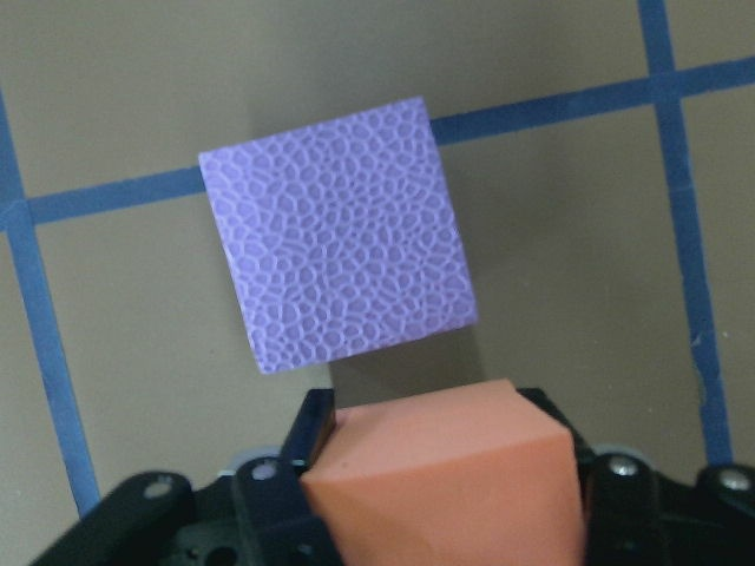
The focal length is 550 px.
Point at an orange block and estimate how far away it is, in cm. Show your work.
Position in the image: (457, 476)
Endpoints: (306, 473), (576, 473)
Span in pixels = 576 - 306 = 270 px
Actual span: about 5.2 cm
Depth = focal length * actual span / span in pixels = 550 * 5.2 / 270 = 10.6 cm
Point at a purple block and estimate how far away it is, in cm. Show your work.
Position in the image: (334, 212)
Endpoints: (310, 126), (369, 349)
Span in pixels = sqrt((369 - 310)^2 + (349 - 126)^2) = 231 px
Actual span: about 5.8 cm
Depth = focal length * actual span / span in pixels = 550 * 5.8 / 231 = 13.8 cm
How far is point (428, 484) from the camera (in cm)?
10.3
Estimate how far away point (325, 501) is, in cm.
10.2
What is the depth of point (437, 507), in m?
0.103
